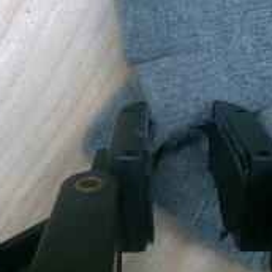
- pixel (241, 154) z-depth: 7.6 centimetres
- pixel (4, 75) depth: 11.7 centimetres
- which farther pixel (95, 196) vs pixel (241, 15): pixel (241, 15)
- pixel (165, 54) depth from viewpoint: 9.7 centimetres
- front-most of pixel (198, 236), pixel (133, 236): pixel (133, 236)
